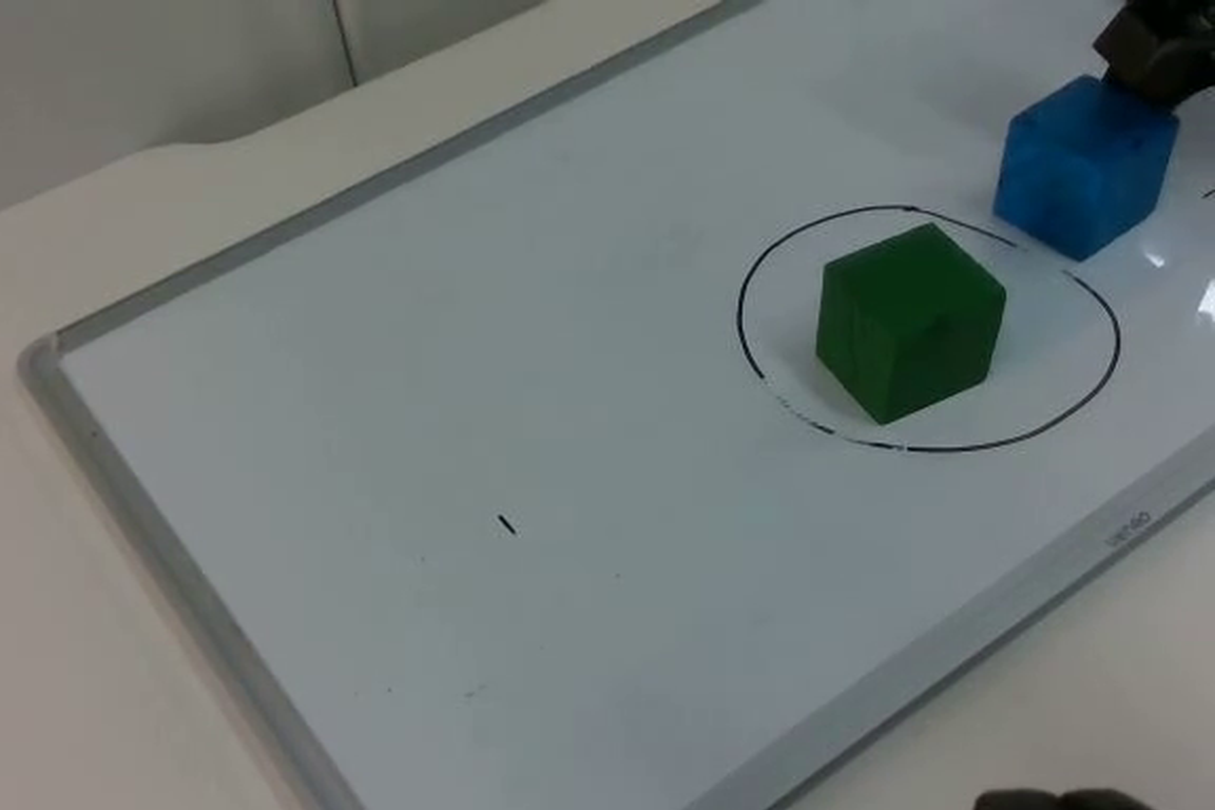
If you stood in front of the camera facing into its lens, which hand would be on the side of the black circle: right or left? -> left
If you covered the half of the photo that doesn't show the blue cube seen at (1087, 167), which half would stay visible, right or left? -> right
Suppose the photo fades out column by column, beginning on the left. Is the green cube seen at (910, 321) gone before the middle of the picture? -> no
